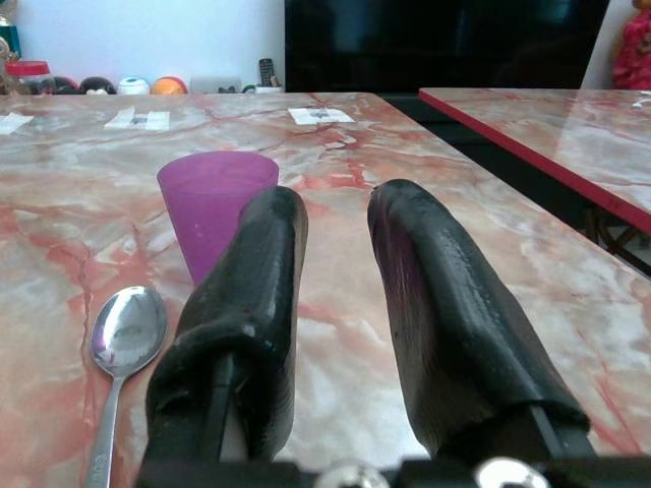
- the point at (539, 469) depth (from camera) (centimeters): 5.5
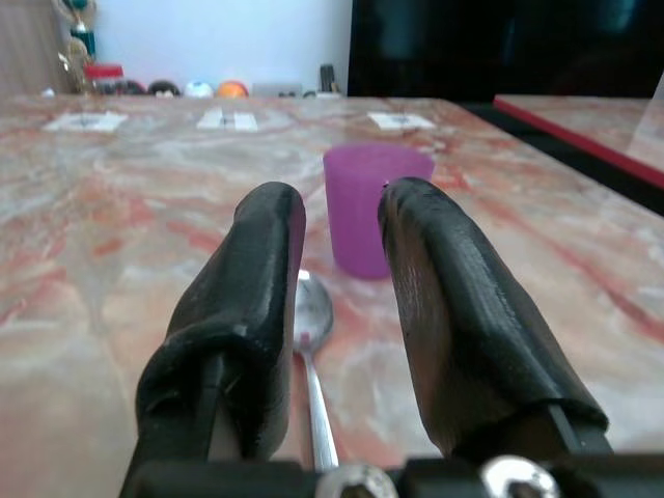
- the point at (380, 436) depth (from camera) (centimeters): 19.3
